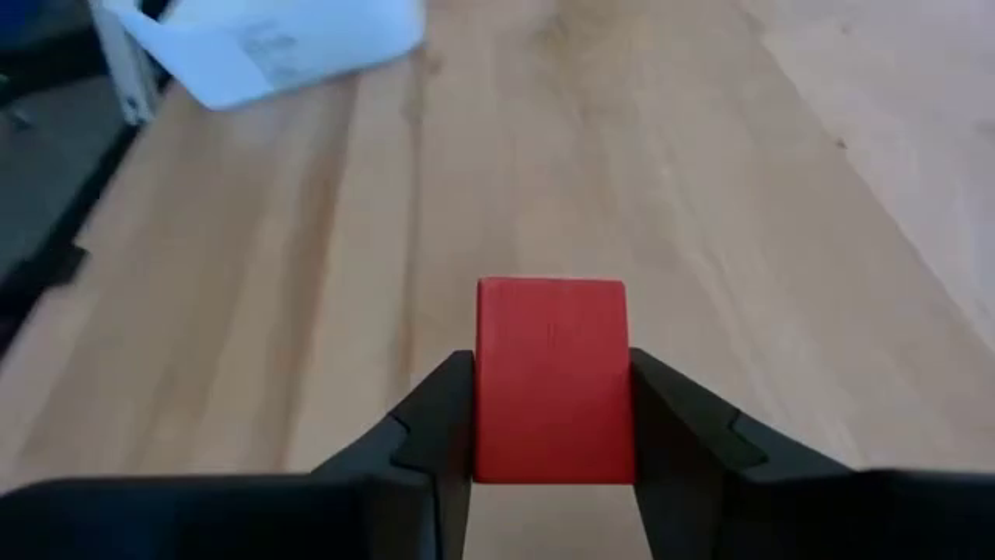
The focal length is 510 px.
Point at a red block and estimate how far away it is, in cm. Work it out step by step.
Pixel: (551, 381)
Edge pixels: (554, 280), (554, 483)
Size in the image = 483 - 280 = 203 px
Physical size ≈ 3.7 cm
Depth = focal length * physical size / size in the image = 510 * 3.7 / 203 = 9.3 cm
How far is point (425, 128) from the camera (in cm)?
29.3
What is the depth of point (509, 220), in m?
0.233
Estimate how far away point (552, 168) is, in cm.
24.6
